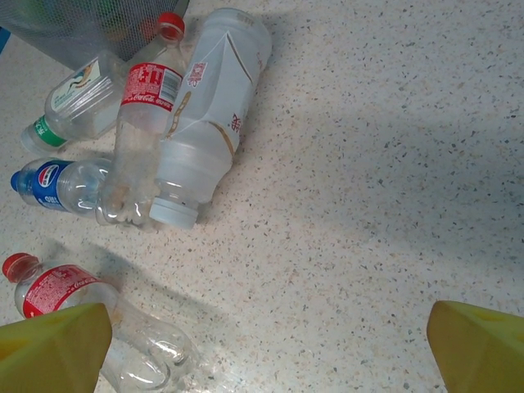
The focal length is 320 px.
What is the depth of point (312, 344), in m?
0.238
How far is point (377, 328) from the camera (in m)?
0.225
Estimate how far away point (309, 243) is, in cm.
26.1
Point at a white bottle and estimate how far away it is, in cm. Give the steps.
Pixel: (232, 52)
Opposite edges: (174, 107), (239, 129)
Apparent span = √((239 − 174)² + (129 − 107)²) = 69 px
Real span ≈ 5.9 cm
Distance from the camera = focal length × real span / apparent span = 320 × 5.9 / 69 = 27.4 cm
